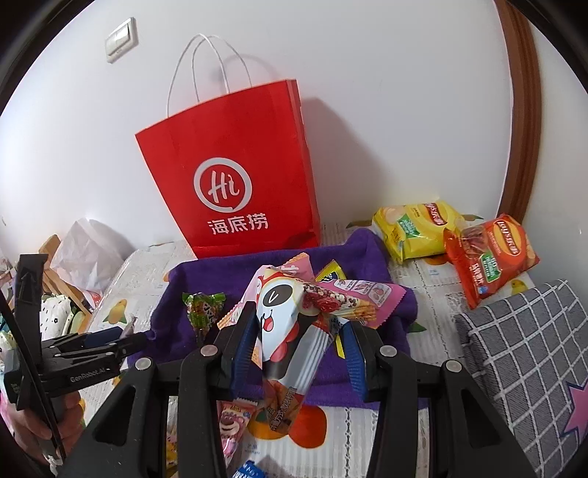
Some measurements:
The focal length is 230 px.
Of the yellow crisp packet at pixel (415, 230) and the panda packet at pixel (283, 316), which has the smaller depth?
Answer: the panda packet
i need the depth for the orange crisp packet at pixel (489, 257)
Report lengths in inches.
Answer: 9.4 inches
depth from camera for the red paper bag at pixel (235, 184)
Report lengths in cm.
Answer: 28.4 centimetres
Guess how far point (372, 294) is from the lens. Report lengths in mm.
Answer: 241 millimetres
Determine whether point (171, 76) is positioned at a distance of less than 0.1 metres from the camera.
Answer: no
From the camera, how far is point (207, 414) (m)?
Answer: 0.046 metres
